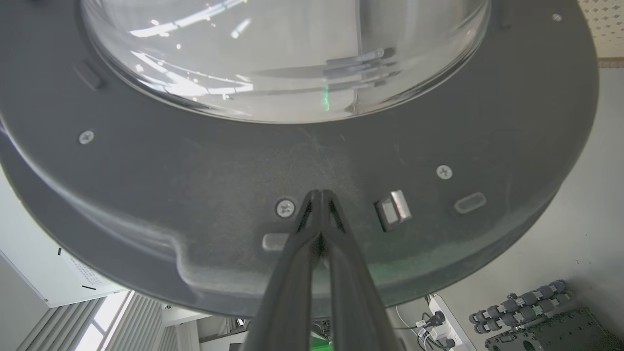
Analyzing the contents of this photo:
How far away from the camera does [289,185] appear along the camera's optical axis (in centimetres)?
14.3

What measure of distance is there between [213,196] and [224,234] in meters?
0.025

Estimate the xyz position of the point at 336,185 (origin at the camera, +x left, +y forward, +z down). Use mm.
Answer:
(-16, 144, -4)

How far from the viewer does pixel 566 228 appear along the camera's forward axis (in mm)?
404

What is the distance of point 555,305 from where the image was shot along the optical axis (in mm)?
407

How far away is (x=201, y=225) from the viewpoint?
0.129 metres

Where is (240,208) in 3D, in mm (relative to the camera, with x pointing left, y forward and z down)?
(39, 135, 9)

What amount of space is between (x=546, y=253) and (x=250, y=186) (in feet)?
1.944

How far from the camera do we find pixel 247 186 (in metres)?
0.143

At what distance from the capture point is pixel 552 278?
0.431 m

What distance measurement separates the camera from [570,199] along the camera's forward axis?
39.5 cm

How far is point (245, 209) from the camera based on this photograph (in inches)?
5.32

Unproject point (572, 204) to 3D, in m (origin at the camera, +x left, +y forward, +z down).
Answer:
(-0.457, 0.392, 0.021)

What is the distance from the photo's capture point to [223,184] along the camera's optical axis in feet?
0.469
